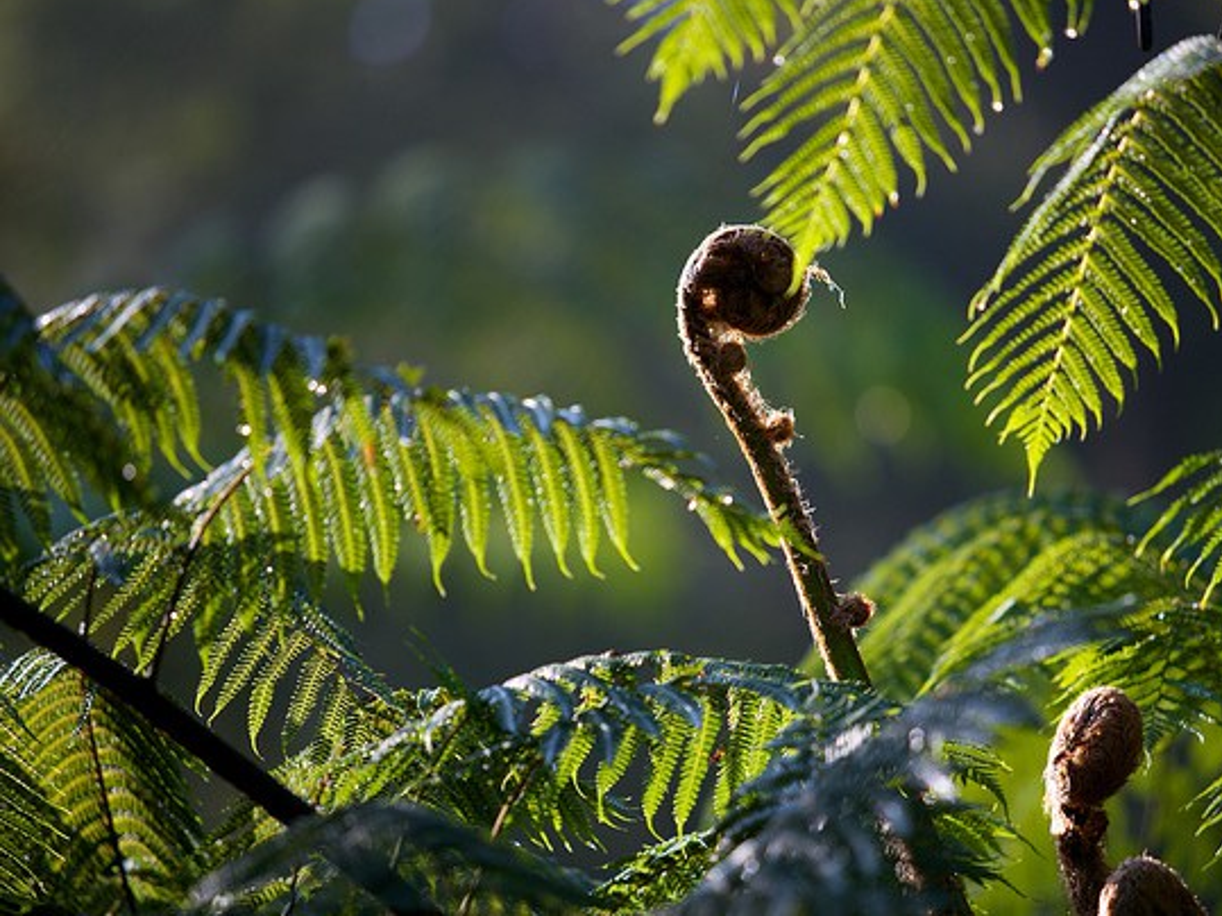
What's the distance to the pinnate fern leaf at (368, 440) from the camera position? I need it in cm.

93.2 cm.

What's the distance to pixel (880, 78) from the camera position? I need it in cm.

97.7 cm.

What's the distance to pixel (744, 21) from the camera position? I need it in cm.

93.5 cm.

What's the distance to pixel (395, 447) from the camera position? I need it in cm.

94.0 cm.

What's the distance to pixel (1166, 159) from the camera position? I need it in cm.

102.4 cm.

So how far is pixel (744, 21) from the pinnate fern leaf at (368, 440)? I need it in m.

0.223 m.

